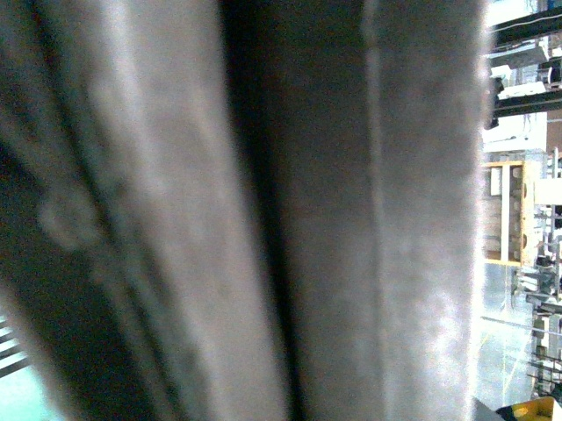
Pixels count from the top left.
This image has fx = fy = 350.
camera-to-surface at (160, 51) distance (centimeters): 5.5
